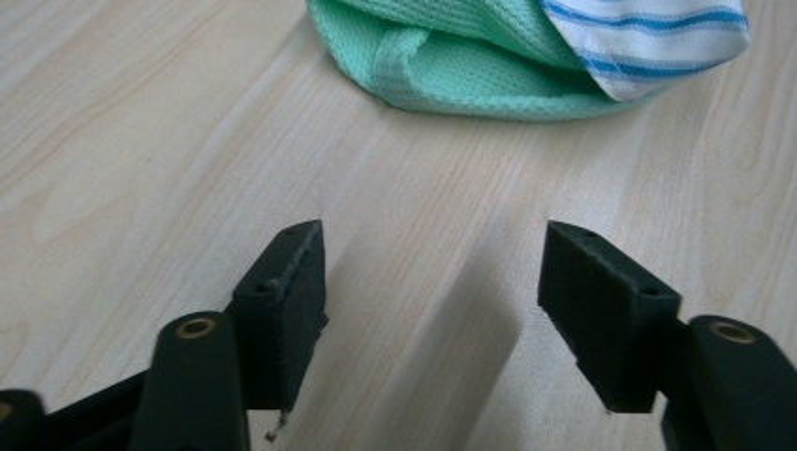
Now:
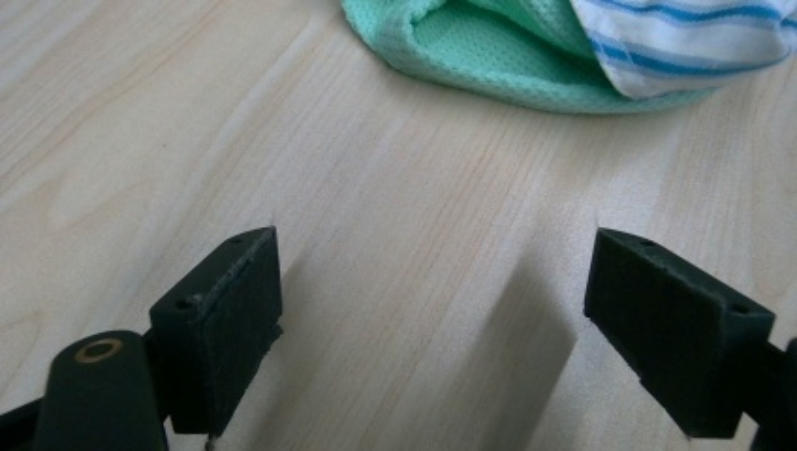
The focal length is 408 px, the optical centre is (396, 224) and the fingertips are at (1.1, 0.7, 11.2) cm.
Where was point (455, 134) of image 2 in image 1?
[429, 149]
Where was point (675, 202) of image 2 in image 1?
[634, 212]
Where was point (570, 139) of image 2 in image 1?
[541, 146]
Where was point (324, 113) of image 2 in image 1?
[303, 129]
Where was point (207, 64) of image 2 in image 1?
[191, 82]
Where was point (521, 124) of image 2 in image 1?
[493, 137]
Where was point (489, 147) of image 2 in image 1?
[462, 160]
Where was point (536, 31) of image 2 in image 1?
[522, 52]
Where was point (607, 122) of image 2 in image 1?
[578, 125]
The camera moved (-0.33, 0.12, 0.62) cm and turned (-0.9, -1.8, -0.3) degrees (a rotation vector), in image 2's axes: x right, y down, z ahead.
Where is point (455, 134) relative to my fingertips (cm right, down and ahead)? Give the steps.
In image 1: (429, 149)
Lens distortion: small
Without the rotation = (429, 149) rotated by (0.9, 1.8, 0.3) degrees = (442, 142)
Parallax in x = 442 - 455 = -13 px
Pixels from centre = 442 - 396 = 46 px
Depth = (focal length * move right - pixels from centre * move ahead) / parallax = (408 * (-0.33) - 46 * 0.62) / (-13) = (-134.64 - 28.52) / (-13) = -163.16 / (-13) = 12.6 cm
Right of the camera = (x - centre x) * depth / focal length = (455 - 396) * 12.6 / 408 = 1.8 cm
Down from the camera = (y - centre y) * depth / focal length = (134 - 224) * 12.6 / 408 = -2.8 cm
Offset = (right, down, depth) - fingertips = (1.8, -2.8, 12.6) - (1.1, 0.7, 11.2) = (0.7, -3.5, 1.4) cm
Between the fingers? no
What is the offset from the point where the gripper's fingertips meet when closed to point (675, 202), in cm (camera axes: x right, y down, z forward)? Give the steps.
In image 1: (634, 212)
Lens distortion: small, but the shift is too small to rely on once the turn is undone
Depth by eye: about 12.0 cm
Right of the camera = (x - centre x) * depth / focal length = (675 - 396) * 12.0 / 408 = 8.2 cm
Down from the camera = (y - centre y) * depth / focal length = (202 - 224) * 12.0 / 408 = -0.6 cm
Offset = (right, down, depth) - fingertips = (8.2, -0.6, 12.0) - (1.1, 0.7, 11.2) = (7.1, -1.3, 0.8) cm
Between the fingers? no
